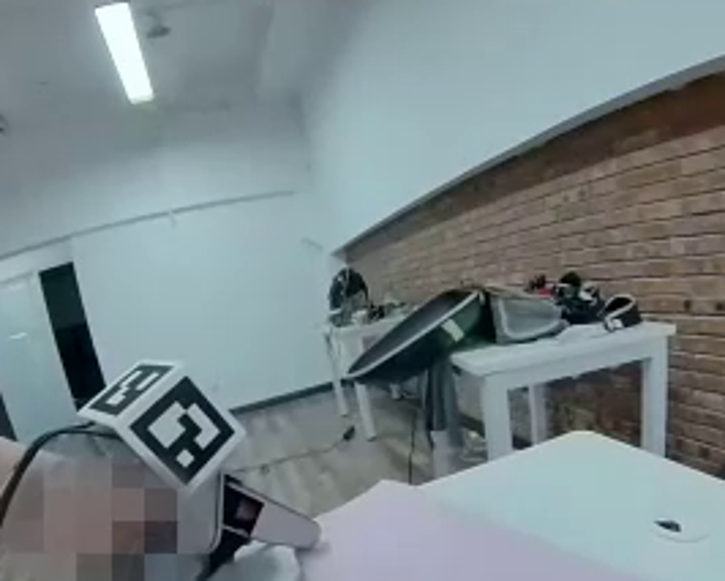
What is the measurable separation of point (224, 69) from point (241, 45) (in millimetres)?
387

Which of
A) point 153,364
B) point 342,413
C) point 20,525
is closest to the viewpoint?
point 20,525

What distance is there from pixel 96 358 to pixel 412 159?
3.565 m

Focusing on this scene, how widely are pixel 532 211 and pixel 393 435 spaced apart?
160.4cm

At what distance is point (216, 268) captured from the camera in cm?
401.3

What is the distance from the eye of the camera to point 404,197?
249.3 centimetres

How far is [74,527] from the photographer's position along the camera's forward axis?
19.0cm

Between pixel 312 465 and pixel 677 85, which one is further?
pixel 312 465

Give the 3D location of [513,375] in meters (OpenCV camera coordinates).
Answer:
(0.348, 0.184, 0.895)

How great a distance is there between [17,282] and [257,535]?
4.871 meters

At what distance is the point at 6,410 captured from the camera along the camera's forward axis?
11.655ft

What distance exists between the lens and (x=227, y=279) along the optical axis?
4028mm

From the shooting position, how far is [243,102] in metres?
4.141

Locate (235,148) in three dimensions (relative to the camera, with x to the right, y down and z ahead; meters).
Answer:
(-1.240, -1.431, 4.106)

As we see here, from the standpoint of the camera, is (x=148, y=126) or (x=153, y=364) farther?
(x=148, y=126)

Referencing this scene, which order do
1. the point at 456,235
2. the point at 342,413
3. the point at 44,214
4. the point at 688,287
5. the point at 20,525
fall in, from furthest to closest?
the point at 44,214 → the point at 342,413 → the point at 456,235 → the point at 688,287 → the point at 20,525

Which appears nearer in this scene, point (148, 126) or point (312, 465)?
point (312, 465)

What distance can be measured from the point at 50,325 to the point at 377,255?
132.68 inches

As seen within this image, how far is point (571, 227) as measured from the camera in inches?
59.04

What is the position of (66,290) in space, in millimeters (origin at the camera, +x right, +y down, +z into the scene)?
(-2976, -139, 3779)

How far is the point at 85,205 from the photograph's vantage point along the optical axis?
373.2cm

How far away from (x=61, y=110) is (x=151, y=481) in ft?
16.026

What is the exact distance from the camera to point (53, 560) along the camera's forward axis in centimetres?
17.7
